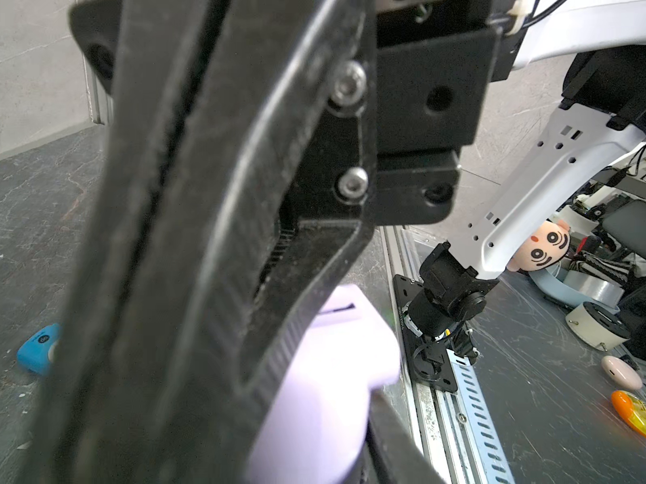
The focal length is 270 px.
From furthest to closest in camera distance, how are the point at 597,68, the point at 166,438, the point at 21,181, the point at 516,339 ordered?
the point at 516,339 → the point at 21,181 → the point at 597,68 → the point at 166,438

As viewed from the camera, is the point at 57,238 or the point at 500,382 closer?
the point at 57,238

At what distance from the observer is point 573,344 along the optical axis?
0.63 metres

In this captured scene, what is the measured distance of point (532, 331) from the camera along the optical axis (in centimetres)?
60.7

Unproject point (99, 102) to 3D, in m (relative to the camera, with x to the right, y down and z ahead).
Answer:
(-0.526, -0.307, 0.576)

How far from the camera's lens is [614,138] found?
266 mm

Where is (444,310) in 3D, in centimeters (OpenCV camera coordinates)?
(17.2, 9.1, 41.4)

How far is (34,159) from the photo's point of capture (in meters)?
0.42

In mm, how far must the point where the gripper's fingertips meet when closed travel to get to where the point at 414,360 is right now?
369

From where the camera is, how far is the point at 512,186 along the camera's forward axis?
0.33 meters

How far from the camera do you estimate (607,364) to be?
1.935ft

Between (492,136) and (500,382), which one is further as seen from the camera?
(492,136)

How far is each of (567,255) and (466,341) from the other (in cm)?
49.1

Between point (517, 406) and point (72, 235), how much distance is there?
0.69 metres

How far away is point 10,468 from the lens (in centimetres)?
19.6

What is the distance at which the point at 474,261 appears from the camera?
1.178ft

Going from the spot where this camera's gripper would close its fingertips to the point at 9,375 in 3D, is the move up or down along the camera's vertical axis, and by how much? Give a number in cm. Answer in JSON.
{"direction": "down", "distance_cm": 7.1}

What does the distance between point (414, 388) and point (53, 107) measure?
81.1 centimetres

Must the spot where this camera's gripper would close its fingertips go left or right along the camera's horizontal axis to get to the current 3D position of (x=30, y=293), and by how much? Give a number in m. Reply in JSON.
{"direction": "left", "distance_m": 0.328}

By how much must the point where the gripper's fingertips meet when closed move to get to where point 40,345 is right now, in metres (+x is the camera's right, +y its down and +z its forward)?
(-0.255, 0.045, 0.135)

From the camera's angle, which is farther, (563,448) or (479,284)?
(563,448)

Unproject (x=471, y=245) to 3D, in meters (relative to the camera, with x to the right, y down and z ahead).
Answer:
(0.185, 0.004, 0.364)

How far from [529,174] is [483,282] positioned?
0.13 m

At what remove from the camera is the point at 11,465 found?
0.648 feet

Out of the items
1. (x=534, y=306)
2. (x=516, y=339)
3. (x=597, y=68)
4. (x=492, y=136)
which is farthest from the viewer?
(x=534, y=306)

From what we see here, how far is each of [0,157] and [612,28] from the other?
751 mm

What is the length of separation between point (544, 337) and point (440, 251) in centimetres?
38.3
